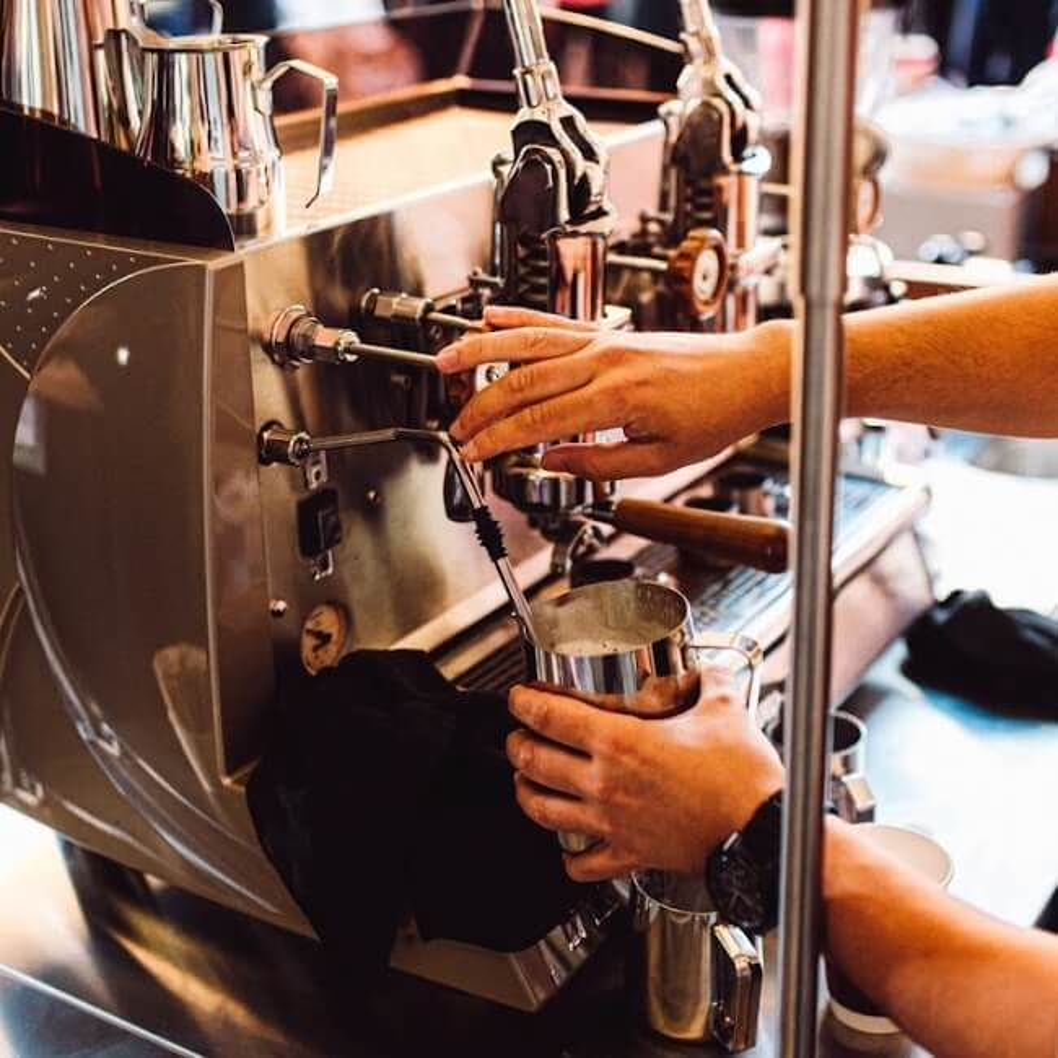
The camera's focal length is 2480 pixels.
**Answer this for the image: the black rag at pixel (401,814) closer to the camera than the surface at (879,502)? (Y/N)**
Y.

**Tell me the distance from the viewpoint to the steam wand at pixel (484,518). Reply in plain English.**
Roughly 155 cm.

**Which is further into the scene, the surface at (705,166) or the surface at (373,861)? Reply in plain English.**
The more distant is the surface at (705,166).

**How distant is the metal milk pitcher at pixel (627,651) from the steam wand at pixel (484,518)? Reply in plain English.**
~15 cm

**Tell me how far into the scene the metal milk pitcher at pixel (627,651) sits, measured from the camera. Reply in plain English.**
I'd say 145 cm.

